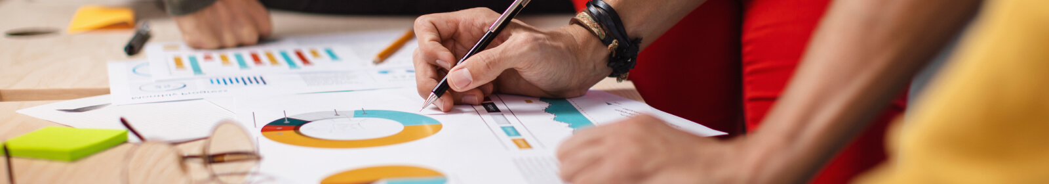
Of the two, the white paper document located at (191,89) and the green sticky note pad located at (65,142), the one nearest the camera is the green sticky note pad.
Of the two, the spot at pixel (1046,148) and the spot at pixel (610,18), the one nearest the camera is the spot at pixel (1046,148).
Of the two, the spot at pixel (1040,94) and the spot at pixel (698,5), the one nearest the camera is the spot at pixel (1040,94).
The white paper document located at (191,89) and the green sticky note pad located at (65,142) sit about 19.4 centimeters from each other.
The actual distance between the spot at pixel (698,5) and the spot at pixel (610,18) is close to 9.8 centimeters.
Straight-line distance, the spot at pixel (1040,94) to the spot at pixel (1046,148): 3.0 centimeters.
